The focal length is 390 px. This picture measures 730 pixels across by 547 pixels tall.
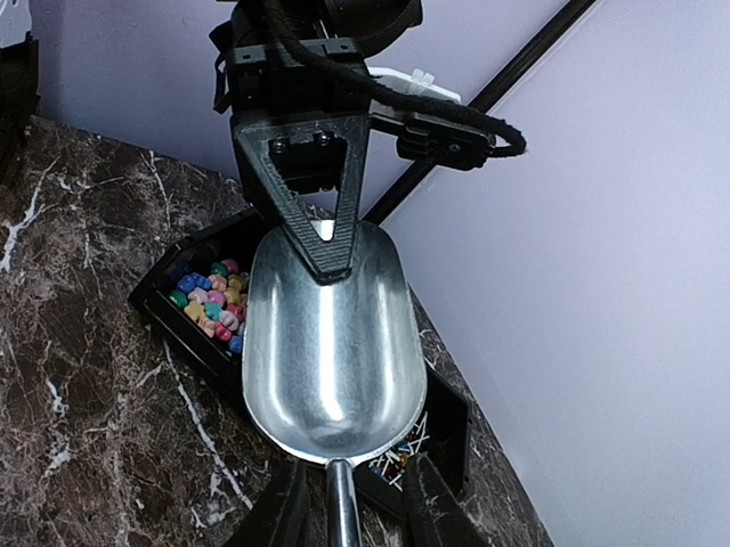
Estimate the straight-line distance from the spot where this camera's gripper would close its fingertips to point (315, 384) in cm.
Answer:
5.4

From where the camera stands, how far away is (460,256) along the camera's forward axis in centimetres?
75.3

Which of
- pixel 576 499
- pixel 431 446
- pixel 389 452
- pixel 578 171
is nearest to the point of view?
pixel 389 452

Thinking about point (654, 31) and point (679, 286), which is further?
point (654, 31)

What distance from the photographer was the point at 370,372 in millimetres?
145

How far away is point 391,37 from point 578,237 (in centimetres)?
53.7

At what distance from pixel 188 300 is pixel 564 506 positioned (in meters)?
0.656

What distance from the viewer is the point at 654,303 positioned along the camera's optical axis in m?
0.494

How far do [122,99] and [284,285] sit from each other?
0.488 m

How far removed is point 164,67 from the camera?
17.89 inches

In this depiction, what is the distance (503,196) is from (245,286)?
52.3cm

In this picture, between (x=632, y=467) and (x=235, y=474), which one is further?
(x=632, y=467)

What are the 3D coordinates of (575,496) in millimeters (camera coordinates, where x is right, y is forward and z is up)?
(370, 509, -372)

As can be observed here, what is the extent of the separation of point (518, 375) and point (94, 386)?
628 millimetres

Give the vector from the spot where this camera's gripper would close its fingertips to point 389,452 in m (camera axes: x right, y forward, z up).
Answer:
(0.037, 0.295, -0.140)

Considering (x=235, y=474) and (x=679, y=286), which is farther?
(x=679, y=286)

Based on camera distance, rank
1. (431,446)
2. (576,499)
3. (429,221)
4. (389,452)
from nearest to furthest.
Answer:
1. (389,452)
2. (431,446)
3. (576,499)
4. (429,221)

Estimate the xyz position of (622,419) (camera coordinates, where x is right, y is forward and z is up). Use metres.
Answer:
(0.428, 0.493, -0.233)

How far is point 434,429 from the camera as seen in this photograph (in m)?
0.455

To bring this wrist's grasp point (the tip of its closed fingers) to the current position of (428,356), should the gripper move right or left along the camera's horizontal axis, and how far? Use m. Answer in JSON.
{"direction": "right", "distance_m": 0.124}

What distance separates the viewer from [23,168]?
313 millimetres

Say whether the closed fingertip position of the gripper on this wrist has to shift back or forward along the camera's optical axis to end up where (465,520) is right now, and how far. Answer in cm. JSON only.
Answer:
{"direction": "back", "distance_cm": 3.1}

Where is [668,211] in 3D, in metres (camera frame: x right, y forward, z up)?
(0.518, 0.493, 0.103)

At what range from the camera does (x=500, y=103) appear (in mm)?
742

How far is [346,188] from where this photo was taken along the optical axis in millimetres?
174

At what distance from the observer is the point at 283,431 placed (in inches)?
4.85

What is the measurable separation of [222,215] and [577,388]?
0.616 metres
